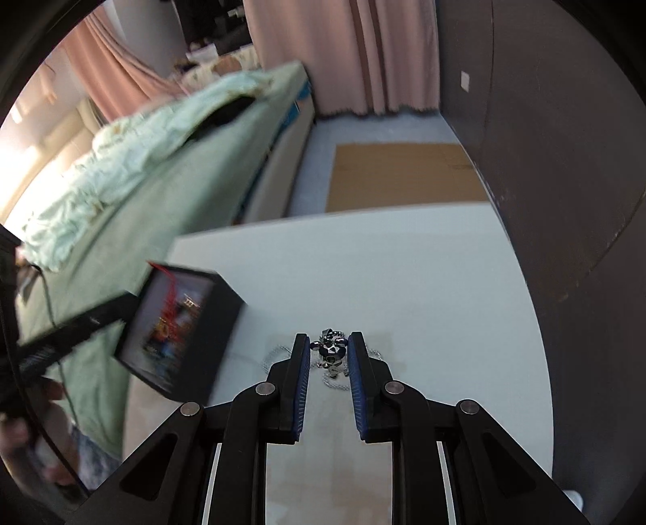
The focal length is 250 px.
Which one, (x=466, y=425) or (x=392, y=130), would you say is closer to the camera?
(x=466, y=425)

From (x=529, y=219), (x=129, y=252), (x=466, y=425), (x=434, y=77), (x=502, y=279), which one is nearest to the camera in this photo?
(x=466, y=425)

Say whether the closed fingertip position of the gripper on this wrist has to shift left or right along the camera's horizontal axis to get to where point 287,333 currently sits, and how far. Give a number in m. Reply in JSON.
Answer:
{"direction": "left", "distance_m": 0.037}

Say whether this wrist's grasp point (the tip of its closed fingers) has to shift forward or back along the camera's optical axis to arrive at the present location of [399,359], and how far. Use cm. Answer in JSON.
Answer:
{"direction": "forward", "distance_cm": 5.9}

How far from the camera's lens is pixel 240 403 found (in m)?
0.07

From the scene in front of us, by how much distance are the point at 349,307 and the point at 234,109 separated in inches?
27.75

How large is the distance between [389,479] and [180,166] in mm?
694

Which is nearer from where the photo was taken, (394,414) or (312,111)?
(394,414)

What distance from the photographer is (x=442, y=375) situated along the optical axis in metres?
0.17

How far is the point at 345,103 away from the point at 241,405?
5.273 feet

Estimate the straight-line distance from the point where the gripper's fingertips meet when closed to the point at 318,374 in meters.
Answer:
0.08

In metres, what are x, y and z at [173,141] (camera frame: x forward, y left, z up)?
(0.538, 0.443, 0.395)

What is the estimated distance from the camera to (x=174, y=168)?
1.630 ft

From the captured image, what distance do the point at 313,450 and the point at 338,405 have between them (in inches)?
1.71

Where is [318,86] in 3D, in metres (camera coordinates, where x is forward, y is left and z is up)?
(1.141, 0.049, 1.117)

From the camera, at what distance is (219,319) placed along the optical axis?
0.21 m

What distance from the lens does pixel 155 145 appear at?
1.723 feet

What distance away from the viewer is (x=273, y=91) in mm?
716

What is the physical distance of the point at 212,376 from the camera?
201mm

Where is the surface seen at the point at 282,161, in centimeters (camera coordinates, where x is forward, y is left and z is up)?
(80.3, 15.7, 41.1)

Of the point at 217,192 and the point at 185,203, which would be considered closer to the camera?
the point at 185,203

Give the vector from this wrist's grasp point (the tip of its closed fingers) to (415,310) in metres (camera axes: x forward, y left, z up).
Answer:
(0.077, -0.076, 0.008)

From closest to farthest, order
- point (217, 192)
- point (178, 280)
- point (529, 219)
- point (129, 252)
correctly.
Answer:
1. point (178, 280)
2. point (129, 252)
3. point (217, 192)
4. point (529, 219)

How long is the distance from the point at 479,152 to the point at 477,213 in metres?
0.86

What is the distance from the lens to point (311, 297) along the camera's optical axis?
0.23 meters

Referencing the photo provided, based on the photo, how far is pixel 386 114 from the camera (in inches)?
51.12

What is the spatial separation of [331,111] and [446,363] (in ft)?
5.18
